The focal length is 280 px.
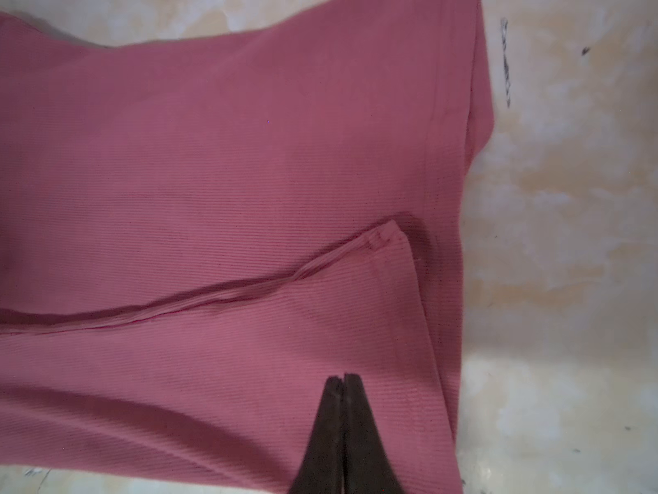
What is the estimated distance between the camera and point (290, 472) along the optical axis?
0.473ft

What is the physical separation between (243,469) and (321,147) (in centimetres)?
16.2

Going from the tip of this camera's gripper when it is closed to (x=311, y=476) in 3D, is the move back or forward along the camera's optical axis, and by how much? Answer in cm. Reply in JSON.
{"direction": "back", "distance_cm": 3.7}

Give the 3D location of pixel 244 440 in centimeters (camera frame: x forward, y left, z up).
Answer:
(15.0, 4.4, -9.5)

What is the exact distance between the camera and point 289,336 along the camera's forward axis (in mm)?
140

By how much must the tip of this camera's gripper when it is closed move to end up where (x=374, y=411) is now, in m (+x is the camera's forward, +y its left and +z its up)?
(0.035, -0.018, -0.023)

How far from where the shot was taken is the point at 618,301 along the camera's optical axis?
0.385 ft

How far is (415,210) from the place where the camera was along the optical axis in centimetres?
13.7

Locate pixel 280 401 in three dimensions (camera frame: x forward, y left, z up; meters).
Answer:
(0.146, 0.024, -0.074)

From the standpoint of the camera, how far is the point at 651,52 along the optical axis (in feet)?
0.382

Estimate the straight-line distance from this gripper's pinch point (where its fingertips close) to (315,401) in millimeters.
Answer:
53

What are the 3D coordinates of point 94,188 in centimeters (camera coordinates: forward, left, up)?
(18.0, 14.6, 3.4)

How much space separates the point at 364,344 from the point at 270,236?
0.072 meters

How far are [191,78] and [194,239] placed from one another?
91 mm

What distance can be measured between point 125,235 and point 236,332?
0.092 metres

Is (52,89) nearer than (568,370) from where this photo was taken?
No

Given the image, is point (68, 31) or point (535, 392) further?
point (68, 31)

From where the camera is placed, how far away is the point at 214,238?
0.524 ft

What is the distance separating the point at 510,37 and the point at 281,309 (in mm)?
169

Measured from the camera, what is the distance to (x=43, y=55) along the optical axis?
0.194m

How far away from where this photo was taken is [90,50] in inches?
7.33

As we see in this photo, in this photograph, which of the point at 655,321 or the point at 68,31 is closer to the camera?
the point at 655,321

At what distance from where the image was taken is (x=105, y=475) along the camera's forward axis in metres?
0.171

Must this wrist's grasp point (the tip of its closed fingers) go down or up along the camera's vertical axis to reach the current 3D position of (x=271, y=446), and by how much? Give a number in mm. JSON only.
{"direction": "down", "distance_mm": 48}

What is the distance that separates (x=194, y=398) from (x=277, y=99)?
6.36 inches
